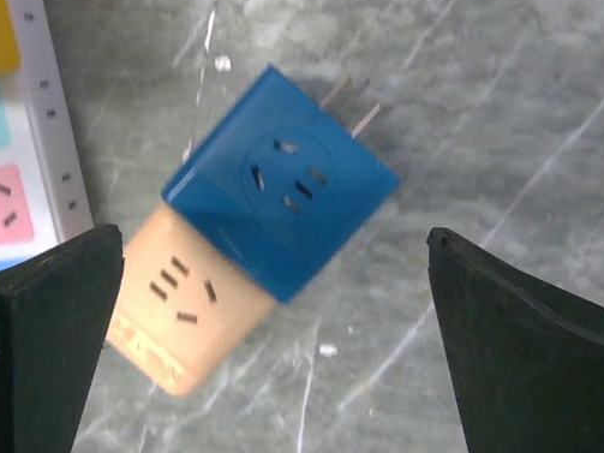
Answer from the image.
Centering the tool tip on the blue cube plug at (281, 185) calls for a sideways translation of 0.002 m to the right.
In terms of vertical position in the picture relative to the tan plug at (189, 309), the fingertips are further up.
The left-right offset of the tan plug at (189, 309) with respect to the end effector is 0.032 m to the left.
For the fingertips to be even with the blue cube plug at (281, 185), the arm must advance 0.026 m.
